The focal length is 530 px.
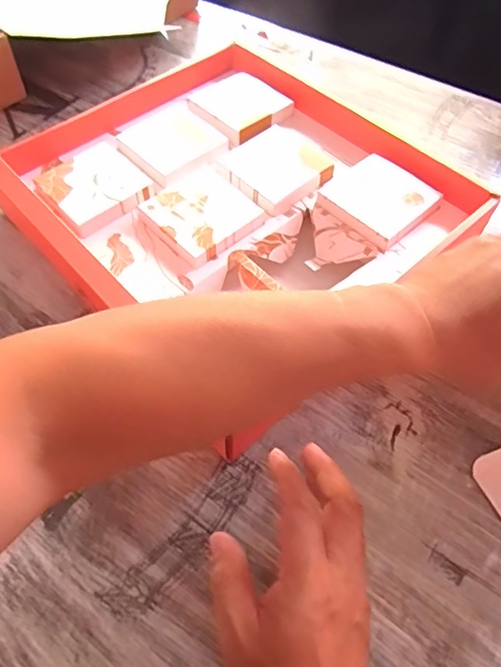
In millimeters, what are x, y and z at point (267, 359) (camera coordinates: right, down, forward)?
(9, 13, 281)

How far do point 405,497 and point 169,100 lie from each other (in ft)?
1.58

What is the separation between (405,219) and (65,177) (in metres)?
0.33

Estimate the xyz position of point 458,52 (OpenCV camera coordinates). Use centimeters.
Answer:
(66.2, -89.3, 162.9)

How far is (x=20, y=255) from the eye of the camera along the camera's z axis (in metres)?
0.52

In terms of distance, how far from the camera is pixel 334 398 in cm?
44.8

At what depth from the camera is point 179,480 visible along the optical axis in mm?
409

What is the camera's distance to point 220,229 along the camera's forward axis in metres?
0.47

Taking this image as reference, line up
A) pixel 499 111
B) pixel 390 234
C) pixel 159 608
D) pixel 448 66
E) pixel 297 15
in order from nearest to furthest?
pixel 159 608 → pixel 390 234 → pixel 499 111 → pixel 448 66 → pixel 297 15

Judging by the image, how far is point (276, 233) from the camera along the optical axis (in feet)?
1.64

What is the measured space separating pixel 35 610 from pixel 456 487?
0.31 m

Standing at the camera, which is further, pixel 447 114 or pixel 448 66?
pixel 448 66

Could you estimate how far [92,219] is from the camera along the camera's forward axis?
48.9 cm

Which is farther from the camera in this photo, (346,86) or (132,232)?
(346,86)

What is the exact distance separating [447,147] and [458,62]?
128.0cm

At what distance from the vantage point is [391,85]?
698 mm

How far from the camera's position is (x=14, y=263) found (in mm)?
520

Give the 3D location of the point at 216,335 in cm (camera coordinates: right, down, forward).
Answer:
(-1.7, 0.1, 26.9)

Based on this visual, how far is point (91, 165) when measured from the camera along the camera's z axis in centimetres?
52.0

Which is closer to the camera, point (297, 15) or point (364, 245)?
point (364, 245)

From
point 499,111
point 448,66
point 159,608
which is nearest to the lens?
point 159,608

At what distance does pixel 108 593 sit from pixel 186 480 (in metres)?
0.09

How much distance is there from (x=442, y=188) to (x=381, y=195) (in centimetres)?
6.0
